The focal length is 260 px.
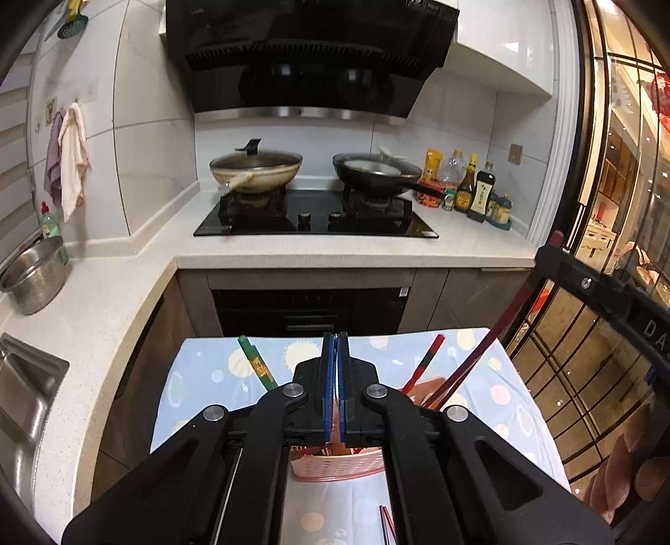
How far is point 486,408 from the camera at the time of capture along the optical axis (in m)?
0.361

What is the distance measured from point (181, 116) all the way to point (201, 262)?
64.2 centimetres

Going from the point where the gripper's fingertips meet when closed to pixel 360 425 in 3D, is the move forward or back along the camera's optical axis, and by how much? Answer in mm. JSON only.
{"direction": "back", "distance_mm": 62}

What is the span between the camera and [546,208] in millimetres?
767

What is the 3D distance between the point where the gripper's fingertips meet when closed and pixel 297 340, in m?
0.335

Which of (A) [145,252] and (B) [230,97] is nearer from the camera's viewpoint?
(A) [145,252]

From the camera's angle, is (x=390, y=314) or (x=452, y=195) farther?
(x=452, y=195)

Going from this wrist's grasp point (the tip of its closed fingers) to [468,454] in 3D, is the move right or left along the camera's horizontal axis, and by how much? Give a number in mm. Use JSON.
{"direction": "right", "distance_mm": 35}

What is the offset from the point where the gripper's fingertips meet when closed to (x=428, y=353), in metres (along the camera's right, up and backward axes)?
(0.095, -0.049, -0.113)

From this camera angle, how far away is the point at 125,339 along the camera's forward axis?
1.133ft

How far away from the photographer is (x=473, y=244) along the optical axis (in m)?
0.791

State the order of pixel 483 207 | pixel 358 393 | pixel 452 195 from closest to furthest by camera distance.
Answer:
pixel 358 393, pixel 483 207, pixel 452 195

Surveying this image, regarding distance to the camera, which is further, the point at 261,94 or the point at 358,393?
the point at 261,94

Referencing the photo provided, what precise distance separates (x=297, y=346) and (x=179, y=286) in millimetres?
438

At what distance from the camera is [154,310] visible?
1.550ft

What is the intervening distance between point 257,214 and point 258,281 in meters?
0.247

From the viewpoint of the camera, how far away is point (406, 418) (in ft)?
0.213

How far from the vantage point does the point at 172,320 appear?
22.79 inches

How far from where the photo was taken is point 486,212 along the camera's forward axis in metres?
1.004

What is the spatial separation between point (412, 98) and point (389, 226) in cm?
55.5

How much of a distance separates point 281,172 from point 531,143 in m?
1.066

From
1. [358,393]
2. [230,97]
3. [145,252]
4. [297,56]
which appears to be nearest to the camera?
[358,393]

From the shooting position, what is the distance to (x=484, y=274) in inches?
30.64

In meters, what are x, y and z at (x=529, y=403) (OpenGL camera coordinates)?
(0.390, -0.263, -0.358)

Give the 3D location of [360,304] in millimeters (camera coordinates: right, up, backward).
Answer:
(76, -98, -775)

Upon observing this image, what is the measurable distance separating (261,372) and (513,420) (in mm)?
454

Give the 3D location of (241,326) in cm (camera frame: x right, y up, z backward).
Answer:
(-29.8, -17.1, -76.7)
